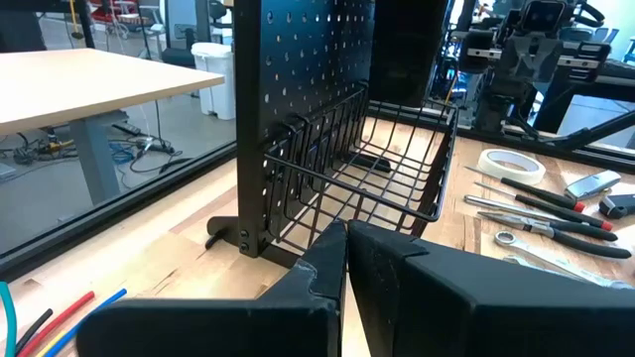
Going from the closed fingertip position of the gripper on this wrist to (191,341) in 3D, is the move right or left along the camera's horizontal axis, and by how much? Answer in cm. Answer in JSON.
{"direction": "left", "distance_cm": 2.4}

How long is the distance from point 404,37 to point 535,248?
278 millimetres

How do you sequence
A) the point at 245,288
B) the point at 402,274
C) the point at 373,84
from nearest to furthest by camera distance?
the point at 402,274, the point at 245,288, the point at 373,84

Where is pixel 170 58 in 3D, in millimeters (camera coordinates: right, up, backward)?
(-922, 761, -1962)

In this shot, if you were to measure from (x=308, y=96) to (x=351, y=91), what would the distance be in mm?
133

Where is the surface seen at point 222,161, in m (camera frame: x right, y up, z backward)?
(-0.145, 0.031, -0.478)

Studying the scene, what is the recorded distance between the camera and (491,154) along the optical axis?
0.579m

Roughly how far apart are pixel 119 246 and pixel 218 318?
1.106ft

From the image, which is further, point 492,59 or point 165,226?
point 492,59

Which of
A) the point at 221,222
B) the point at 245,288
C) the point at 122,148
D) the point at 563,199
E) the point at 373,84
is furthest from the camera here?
the point at 122,148

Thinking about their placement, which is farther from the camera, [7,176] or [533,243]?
[7,176]

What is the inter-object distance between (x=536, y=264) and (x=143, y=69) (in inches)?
48.09

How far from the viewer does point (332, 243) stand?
0.086 m

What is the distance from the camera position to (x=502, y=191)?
1.584 feet

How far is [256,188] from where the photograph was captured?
0.251m

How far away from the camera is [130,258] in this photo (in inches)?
11.77

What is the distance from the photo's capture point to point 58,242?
0.300 meters

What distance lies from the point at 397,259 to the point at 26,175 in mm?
2702

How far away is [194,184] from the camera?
1.390ft

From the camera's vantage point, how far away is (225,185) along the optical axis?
42.8 centimetres

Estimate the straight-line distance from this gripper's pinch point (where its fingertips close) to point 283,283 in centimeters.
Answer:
4.9

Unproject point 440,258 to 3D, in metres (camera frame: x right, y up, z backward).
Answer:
(0.023, -0.015, -0.063)

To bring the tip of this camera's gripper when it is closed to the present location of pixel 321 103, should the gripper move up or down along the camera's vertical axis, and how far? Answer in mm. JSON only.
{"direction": "up", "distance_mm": 97}

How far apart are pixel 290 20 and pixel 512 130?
0.627 m

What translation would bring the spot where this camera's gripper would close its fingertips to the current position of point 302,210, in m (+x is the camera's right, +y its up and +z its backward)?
(-0.030, -0.014, -0.253)

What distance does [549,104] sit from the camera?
1.052 m

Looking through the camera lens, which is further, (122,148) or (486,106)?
(122,148)
